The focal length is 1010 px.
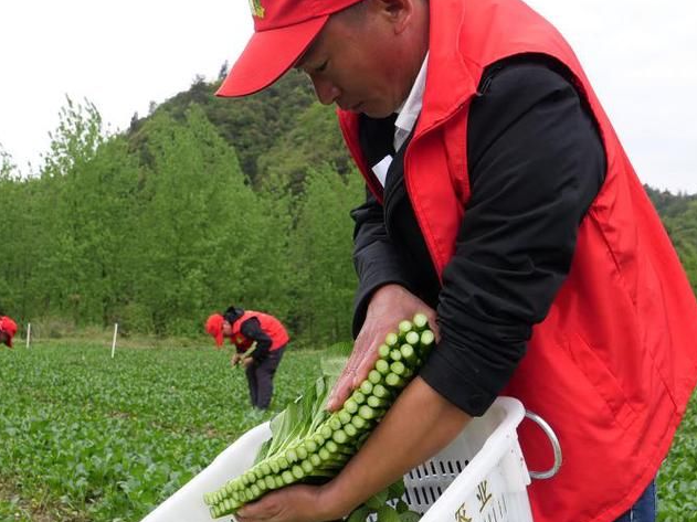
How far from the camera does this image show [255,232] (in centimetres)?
4975

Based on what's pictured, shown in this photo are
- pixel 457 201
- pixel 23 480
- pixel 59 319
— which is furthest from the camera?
pixel 59 319

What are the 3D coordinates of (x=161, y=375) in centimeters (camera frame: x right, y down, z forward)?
(-425, 263, 2332)

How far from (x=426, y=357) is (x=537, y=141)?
418mm

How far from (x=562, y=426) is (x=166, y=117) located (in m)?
59.3

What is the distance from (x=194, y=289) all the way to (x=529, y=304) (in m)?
46.0

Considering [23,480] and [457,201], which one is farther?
[23,480]

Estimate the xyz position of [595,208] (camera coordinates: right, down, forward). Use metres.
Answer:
(0.46, -0.10, 1.87)

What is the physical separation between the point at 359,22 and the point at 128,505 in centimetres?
632

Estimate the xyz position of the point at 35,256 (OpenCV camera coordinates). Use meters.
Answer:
(-15.34, -0.18, 51.00)

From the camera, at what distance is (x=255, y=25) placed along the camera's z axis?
1.89 meters

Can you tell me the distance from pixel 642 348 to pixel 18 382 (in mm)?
20047

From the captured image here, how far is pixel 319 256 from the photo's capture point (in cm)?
5250

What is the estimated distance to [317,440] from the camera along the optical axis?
5.79 ft

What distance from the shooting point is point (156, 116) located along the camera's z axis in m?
77.2

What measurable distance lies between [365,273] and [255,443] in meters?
0.45

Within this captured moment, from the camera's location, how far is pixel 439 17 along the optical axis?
1.90 meters

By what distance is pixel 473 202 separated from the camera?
69.9 inches

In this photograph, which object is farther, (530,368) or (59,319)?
(59,319)

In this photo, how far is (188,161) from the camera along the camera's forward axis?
2010 inches

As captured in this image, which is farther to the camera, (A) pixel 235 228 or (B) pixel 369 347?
(A) pixel 235 228

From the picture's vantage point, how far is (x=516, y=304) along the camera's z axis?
169 cm

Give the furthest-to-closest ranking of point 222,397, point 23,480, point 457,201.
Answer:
point 222,397
point 23,480
point 457,201
